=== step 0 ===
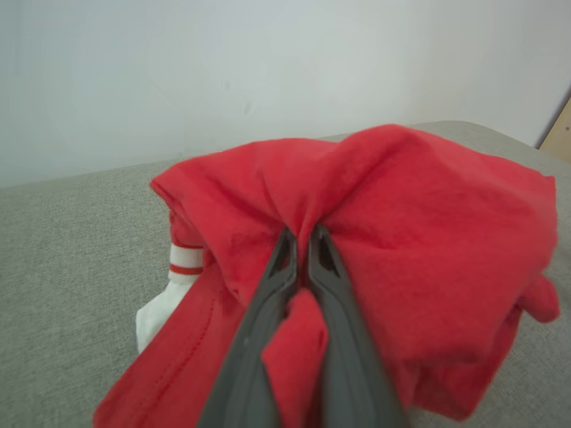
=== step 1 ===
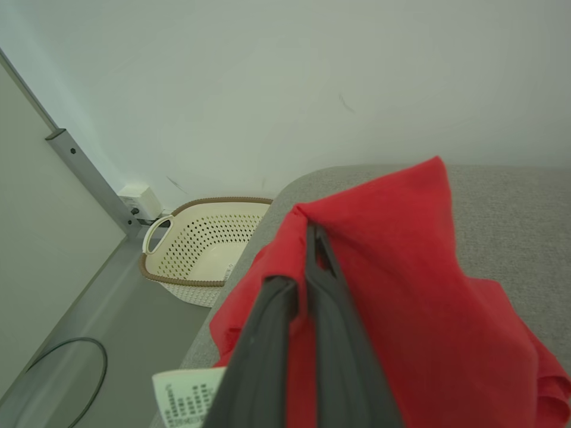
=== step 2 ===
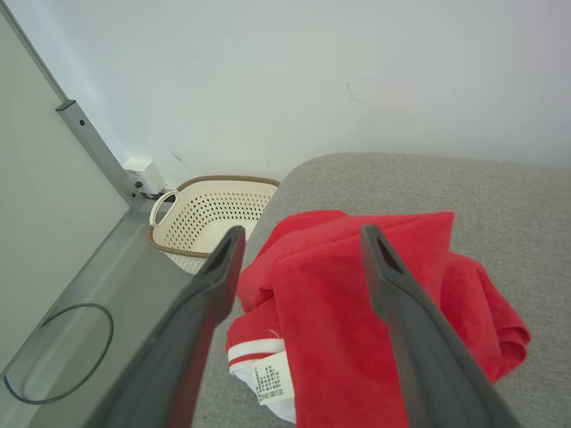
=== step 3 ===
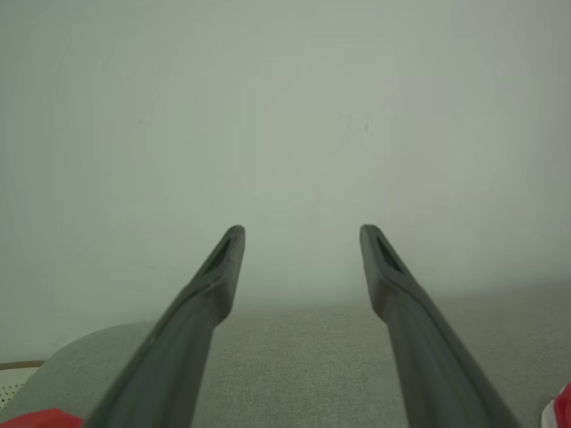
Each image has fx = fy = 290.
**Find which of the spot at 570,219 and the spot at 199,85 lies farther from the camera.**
Probably the spot at 570,219.

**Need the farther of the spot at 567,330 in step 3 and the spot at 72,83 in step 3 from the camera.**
Looks like the spot at 72,83 in step 3.

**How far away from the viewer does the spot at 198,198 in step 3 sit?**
The camera is 45.3 cm from the spot at 198,198 in step 3.

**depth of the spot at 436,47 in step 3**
Close to 41.6 cm.

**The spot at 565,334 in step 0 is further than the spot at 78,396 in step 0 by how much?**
5.0 cm.

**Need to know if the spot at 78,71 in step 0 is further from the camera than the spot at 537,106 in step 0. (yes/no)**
No.

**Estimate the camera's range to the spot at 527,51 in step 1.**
I'd say 29.5 cm.

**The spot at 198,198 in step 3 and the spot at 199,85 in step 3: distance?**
They're about 16.4 cm apart.

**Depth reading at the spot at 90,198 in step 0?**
23.7 cm, roughly.

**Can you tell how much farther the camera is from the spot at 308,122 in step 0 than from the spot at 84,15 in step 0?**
Close to 23.8 cm.

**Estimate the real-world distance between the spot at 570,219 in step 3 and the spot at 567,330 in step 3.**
The distance is about 32.5 cm.

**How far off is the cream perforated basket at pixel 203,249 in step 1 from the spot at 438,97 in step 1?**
My estimate is 53.7 cm.

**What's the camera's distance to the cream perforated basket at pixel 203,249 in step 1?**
66.1 cm from the camera.

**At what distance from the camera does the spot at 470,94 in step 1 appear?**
The spot at 470,94 in step 1 sits about 34.1 cm away.

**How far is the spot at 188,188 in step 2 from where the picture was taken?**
Looks like 64.1 cm.

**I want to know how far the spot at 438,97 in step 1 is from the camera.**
About 35.5 cm.

